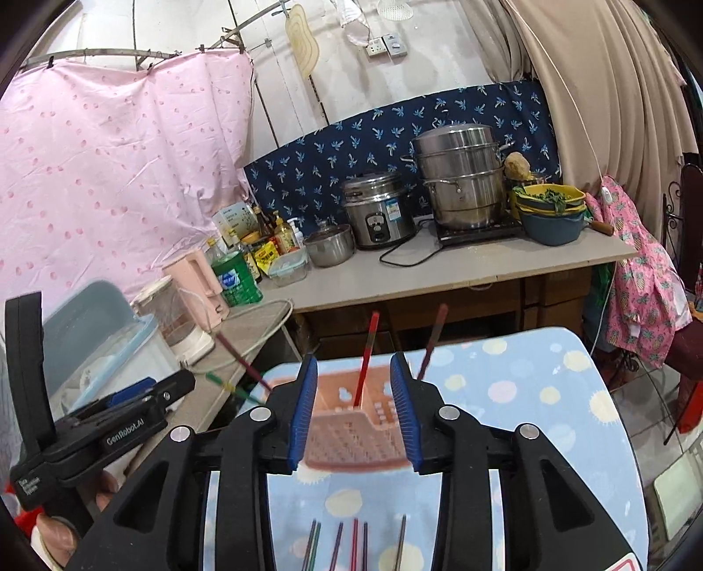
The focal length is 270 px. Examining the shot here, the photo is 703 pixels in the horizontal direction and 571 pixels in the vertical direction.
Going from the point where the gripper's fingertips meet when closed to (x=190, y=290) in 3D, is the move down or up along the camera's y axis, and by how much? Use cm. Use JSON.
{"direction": "up", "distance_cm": 5.2}

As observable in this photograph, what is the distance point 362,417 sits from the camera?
0.870ft

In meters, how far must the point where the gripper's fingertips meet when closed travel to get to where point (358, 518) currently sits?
0.280

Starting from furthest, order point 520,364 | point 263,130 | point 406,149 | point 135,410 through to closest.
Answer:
1. point 263,130
2. point 406,149
3. point 520,364
4. point 135,410

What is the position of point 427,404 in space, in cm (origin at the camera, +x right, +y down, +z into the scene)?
(2.5, 3.7, 8.5)

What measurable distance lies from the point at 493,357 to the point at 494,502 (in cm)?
26.3

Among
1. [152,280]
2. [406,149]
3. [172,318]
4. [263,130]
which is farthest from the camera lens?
[263,130]

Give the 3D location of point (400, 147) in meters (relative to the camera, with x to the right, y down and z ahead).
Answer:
(0.196, -0.611, 1.001)

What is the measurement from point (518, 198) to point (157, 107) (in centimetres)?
135.8

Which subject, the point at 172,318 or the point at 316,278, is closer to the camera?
the point at 172,318

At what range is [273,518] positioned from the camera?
0.279 metres

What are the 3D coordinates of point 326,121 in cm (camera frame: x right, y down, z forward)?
(-12.5, -81.6, 109.3)

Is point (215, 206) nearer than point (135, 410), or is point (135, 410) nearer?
point (135, 410)

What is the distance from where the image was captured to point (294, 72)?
0.974 meters

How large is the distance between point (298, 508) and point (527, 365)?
16.63 inches

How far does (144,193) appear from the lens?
657 mm

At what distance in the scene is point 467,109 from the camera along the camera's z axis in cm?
84.7

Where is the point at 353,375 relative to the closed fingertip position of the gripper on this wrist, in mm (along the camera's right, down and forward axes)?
(-1, 60, 191)

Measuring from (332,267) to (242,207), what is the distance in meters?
0.623

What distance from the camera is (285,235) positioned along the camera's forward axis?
113.4 cm

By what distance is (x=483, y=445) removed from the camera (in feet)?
0.201

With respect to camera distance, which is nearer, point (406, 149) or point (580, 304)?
point (580, 304)

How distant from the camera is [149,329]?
0.409m

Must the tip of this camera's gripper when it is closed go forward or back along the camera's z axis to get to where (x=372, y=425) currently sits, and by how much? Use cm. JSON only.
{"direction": "forward", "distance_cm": 14.0}

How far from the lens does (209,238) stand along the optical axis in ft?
3.317

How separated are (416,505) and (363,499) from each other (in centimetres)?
7.1

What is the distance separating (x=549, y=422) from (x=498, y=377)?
0.125 metres
